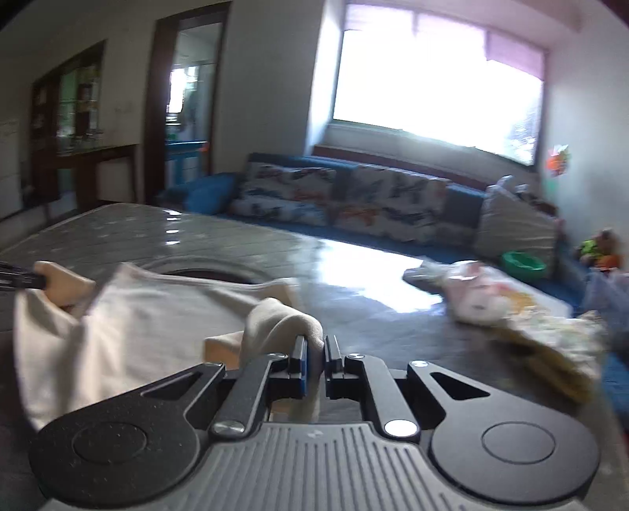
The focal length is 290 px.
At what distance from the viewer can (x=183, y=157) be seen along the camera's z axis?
3.133 m

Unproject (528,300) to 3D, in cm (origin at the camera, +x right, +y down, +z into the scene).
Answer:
(41.8, 5.8, 45.7)

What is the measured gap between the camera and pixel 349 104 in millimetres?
2423

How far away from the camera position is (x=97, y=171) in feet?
7.765

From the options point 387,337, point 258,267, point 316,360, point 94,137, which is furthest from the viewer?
point 94,137

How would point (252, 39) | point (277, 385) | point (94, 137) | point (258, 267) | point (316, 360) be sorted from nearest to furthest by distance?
point (277, 385) < point (316, 360) < point (258, 267) < point (252, 39) < point (94, 137)

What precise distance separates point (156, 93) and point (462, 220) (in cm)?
284.5

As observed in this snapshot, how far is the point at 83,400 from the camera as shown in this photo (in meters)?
0.183

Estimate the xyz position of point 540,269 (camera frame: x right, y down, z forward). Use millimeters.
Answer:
(1242, -11, 1254)

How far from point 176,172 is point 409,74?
2793 millimetres

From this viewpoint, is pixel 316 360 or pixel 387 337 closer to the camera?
pixel 316 360

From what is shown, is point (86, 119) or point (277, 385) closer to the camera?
point (277, 385)

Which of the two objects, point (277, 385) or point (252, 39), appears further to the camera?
point (252, 39)

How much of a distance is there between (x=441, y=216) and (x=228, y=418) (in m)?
1.933

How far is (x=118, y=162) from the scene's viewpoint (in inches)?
91.44

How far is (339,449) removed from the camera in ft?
0.165

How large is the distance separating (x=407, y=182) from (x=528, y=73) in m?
2.012

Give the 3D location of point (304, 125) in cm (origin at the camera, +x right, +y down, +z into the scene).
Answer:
(-7.4, -104.9, 192.4)

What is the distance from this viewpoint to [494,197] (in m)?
1.595

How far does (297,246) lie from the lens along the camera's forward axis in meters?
0.575

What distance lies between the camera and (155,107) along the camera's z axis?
2.161 meters

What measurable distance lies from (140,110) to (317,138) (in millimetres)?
1759

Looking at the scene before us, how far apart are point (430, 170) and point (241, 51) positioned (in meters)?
1.799
